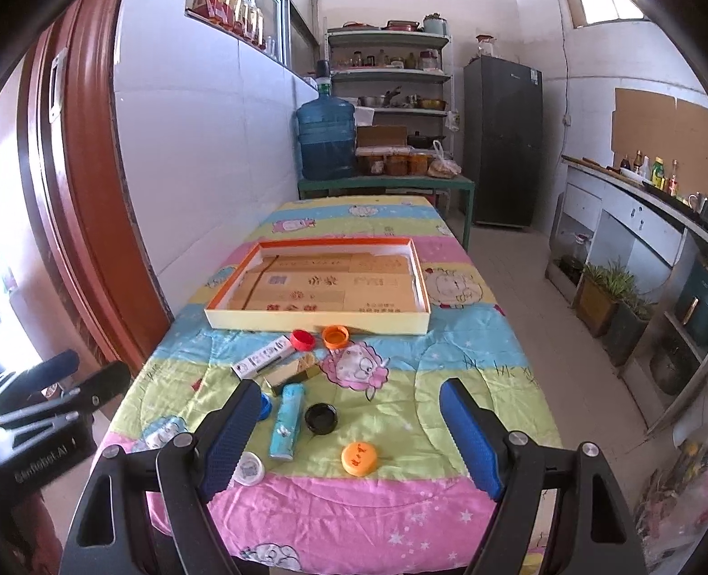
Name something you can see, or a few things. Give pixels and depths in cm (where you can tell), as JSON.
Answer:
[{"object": "dark fridge", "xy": [502, 137], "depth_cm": 171.9}, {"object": "light-blue tube", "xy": [288, 419], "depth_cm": 23.0}, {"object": "shallow cardboard tray", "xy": [317, 320], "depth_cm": 33.5}, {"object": "counter", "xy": [626, 205]}, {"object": "orange cap", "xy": [336, 336], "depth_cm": 33.3}, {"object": "flat orange lid", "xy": [359, 458], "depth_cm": 19.5}]

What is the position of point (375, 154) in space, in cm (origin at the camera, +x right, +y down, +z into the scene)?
(9.9, -62.3, 118.5)

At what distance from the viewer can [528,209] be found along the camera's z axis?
2.011 meters

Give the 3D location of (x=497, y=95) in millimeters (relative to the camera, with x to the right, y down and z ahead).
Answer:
(1088, -1501, 1536)

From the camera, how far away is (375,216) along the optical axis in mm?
731

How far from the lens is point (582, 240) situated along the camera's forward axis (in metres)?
1.152

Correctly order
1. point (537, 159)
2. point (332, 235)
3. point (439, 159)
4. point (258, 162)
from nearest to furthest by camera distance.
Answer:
point (332, 235), point (258, 162), point (439, 159), point (537, 159)

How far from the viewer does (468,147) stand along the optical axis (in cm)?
197.2

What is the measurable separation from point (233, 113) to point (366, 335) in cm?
62.1

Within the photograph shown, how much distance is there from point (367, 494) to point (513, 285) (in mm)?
1499

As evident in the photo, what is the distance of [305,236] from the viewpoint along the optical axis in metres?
0.630

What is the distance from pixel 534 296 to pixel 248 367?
4.868 ft

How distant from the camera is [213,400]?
10.10 inches

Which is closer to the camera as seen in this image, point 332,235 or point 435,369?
point 435,369

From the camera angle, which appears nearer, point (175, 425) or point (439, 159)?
point (175, 425)

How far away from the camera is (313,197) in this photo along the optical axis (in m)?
1.293

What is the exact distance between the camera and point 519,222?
2082 mm

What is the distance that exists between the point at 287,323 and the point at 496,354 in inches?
10.39
